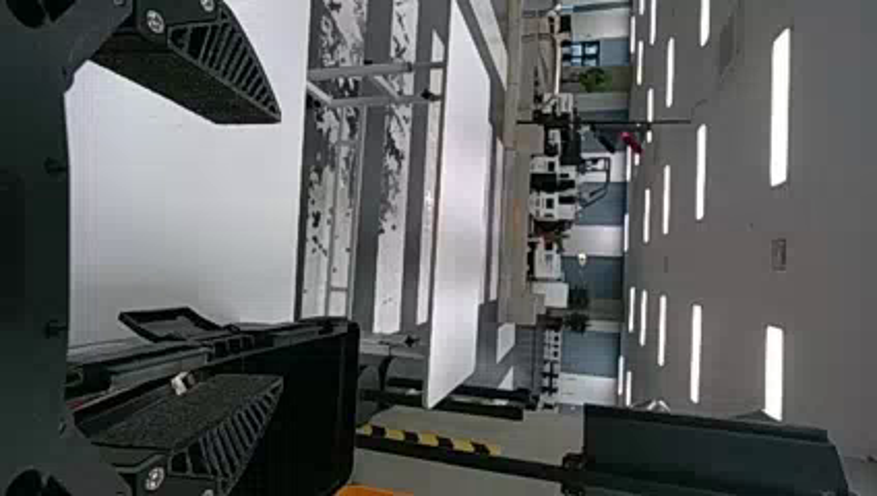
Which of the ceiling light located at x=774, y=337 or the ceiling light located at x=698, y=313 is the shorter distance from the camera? ceiling light located at x=774, y=337
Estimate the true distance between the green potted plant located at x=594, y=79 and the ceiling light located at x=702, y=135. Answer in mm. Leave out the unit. 5568
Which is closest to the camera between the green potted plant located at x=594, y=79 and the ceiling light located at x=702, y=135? ceiling light
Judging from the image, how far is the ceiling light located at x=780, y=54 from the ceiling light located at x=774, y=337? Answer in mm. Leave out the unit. 2374
